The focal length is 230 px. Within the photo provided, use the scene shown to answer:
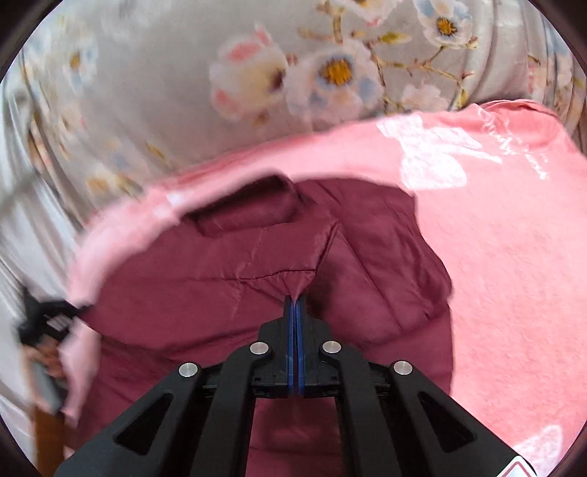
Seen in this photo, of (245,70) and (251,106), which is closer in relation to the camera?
(245,70)

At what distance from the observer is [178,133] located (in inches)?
17.65

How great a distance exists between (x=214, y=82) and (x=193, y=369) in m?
0.482

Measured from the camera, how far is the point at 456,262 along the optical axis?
194 millimetres

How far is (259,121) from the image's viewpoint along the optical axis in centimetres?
44.6

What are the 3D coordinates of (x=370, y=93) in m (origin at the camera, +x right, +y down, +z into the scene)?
(0.170, -0.345, 0.407)

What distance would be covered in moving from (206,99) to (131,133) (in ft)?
0.807

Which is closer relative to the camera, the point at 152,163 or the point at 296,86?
the point at 296,86

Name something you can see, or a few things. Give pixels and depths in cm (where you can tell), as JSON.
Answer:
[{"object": "pink blanket", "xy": [514, 257]}, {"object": "floral-sheeted bed", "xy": [183, 92], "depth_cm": 35.5}]

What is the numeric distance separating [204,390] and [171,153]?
61.0 centimetres

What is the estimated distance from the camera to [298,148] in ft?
1.514

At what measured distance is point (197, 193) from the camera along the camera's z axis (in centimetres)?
51.7

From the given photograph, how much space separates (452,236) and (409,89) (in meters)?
0.400

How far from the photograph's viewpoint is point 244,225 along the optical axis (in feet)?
1.085

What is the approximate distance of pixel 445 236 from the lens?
21.9 cm

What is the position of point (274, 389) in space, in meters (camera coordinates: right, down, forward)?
(-0.007, 0.046, 0.063)

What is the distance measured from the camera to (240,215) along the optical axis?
343 millimetres

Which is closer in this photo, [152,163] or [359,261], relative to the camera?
[359,261]
